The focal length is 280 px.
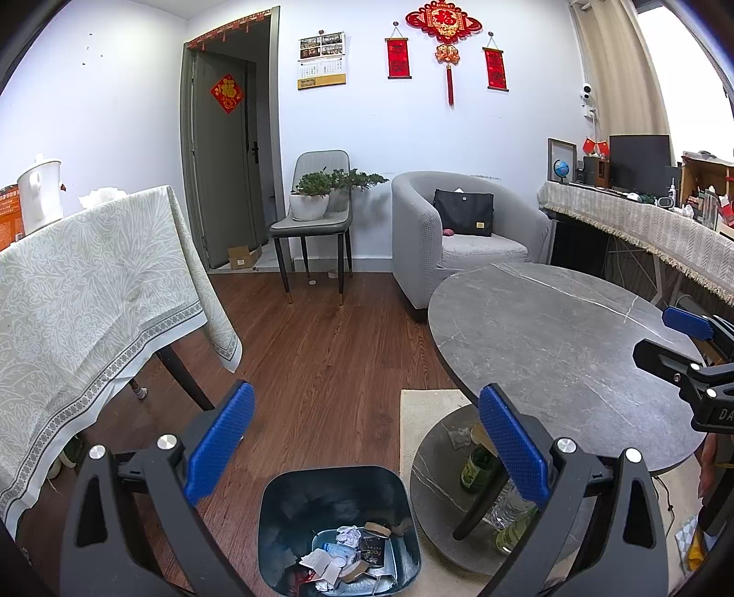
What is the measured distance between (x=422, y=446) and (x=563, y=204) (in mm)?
1537

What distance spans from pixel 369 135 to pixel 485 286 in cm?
148.3

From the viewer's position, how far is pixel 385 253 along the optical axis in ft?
6.068

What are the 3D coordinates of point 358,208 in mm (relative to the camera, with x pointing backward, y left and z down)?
(-1728, 36, -610)

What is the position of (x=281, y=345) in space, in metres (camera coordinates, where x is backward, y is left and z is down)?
(-1.187, 0.363, 0.180)

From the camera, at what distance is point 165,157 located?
1471mm

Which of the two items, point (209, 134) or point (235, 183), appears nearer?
point (209, 134)

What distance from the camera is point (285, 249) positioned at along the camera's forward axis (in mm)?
1922

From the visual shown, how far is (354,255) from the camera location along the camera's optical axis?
1882mm

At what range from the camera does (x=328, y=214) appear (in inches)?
61.51

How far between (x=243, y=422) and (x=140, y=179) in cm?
206.8

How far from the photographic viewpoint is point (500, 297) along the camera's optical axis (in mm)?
380

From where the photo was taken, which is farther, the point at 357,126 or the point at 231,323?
the point at 357,126

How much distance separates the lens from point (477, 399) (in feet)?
0.714

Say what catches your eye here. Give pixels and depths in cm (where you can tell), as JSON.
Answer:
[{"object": "grey armchair", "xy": [458, 234]}, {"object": "dark blue trash bin", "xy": [339, 527], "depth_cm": 48.7}, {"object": "pale cloth", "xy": [92, 285]}, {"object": "covered counter", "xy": [642, 225]}]

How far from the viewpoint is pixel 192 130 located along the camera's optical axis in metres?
1.622

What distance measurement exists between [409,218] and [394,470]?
91.7cm

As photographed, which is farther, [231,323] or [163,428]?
[231,323]
